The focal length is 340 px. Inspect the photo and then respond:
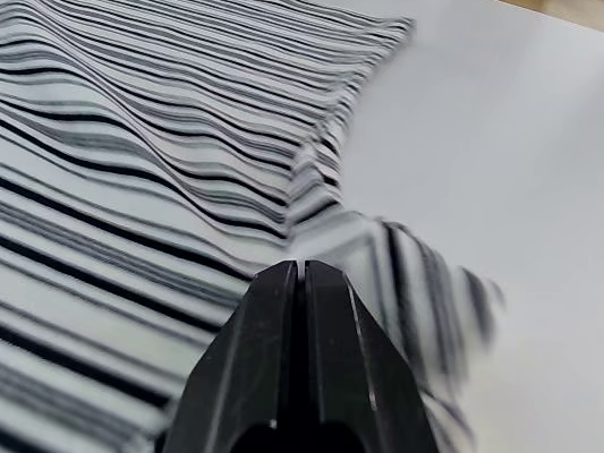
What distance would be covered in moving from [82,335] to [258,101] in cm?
14.2

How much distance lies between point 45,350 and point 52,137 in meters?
0.09

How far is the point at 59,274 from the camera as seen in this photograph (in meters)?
0.10

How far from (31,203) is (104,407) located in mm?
77

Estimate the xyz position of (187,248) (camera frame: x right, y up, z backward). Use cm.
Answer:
(-3.7, -0.7, -11.1)

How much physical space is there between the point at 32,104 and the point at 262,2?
21.4 centimetres

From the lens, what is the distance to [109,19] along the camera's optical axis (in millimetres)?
243

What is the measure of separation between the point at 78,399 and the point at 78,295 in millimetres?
30

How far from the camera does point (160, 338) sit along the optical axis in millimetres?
89

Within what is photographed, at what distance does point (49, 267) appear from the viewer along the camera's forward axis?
0.10m

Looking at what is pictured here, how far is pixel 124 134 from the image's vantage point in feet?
0.46

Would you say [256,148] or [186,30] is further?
[186,30]

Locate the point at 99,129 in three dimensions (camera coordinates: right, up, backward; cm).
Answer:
(-7.9, 3.8, -13.9)

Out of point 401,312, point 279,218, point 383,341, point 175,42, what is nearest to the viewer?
point 383,341

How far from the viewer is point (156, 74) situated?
198mm

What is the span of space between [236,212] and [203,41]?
0.16m

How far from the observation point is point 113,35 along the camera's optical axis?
8.93 inches

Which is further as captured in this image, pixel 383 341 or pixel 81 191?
pixel 81 191

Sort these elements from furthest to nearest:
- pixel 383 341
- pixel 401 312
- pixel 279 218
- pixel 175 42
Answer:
pixel 175 42
pixel 279 218
pixel 401 312
pixel 383 341

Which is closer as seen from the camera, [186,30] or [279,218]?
[279,218]

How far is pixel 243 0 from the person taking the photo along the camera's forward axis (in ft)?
0.97

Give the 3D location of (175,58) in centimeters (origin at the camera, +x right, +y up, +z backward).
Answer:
(-7.6, 10.0, -21.5)

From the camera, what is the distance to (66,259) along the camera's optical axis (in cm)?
10.3
